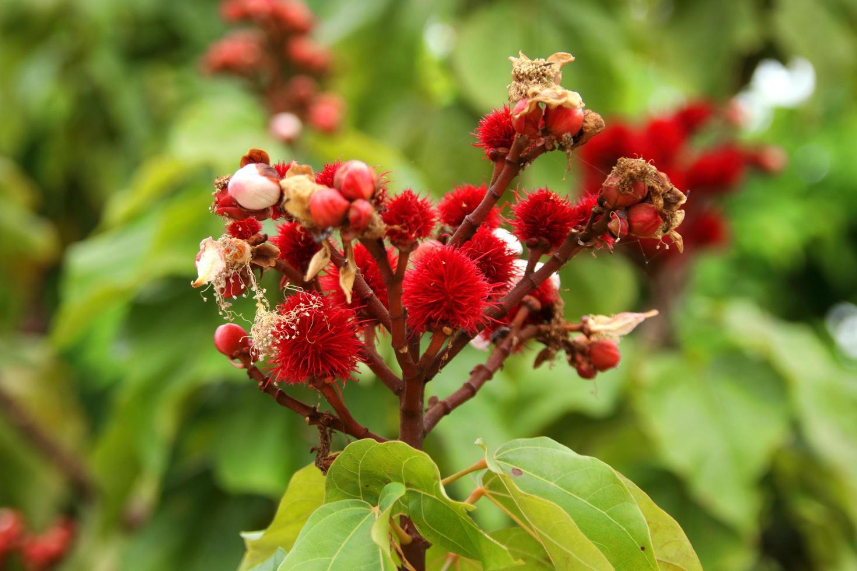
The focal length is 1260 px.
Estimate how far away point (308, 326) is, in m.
0.484
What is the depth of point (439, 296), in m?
0.483
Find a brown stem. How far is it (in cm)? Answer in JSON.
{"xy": [529, 284], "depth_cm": 49.6}
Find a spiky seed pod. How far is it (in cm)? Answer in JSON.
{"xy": [313, 339], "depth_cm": 48.2}
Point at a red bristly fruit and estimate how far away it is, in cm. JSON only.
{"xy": [445, 291], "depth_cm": 48.2}
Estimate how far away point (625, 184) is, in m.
0.468
